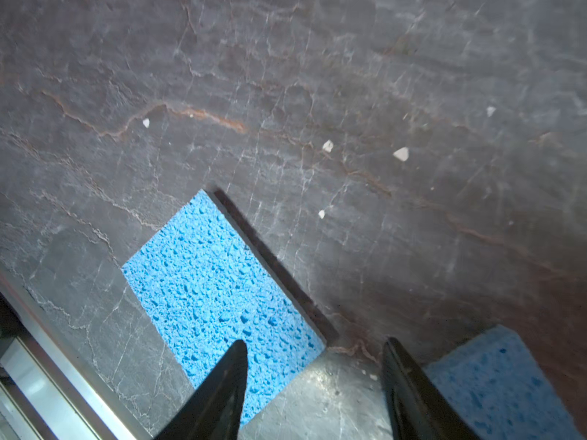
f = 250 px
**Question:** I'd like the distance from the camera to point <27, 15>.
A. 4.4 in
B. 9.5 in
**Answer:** B

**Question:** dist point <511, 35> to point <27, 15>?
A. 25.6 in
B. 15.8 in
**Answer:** B

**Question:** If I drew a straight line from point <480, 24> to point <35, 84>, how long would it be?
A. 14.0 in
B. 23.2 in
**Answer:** A

